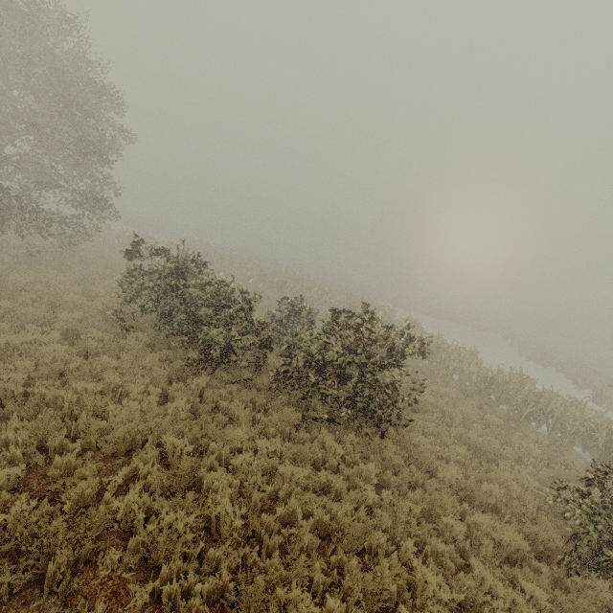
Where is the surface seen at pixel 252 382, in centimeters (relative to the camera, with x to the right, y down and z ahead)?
(-166, 234, 943)

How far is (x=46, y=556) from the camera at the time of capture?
12.3 ft

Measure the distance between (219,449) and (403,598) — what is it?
400cm

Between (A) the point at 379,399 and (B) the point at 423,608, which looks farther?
(A) the point at 379,399

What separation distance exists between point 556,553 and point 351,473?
14.2ft

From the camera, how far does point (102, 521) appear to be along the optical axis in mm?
4434

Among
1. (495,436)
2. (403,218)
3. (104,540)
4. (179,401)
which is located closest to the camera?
(104,540)

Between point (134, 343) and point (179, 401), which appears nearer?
point (179, 401)

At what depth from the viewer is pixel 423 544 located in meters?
5.74

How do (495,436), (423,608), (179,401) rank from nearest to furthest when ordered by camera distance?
(423,608), (179,401), (495,436)

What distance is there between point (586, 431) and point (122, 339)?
1867 centimetres

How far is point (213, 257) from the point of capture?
1230 inches

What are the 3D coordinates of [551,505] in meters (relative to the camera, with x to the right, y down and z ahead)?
(6.24, 5.07, 7.82)

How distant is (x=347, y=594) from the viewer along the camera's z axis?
4.52 metres

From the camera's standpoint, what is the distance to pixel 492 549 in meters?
6.05

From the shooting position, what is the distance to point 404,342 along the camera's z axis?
9.11 meters

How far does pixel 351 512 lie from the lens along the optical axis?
19.4 feet

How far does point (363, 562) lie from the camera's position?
17.0ft

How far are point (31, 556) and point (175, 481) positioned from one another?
2.02 m

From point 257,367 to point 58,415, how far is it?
5.23m

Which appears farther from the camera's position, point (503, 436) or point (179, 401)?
point (503, 436)

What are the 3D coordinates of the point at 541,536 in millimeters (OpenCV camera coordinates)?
(4777, 4680, 6227)

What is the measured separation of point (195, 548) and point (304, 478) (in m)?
2.13
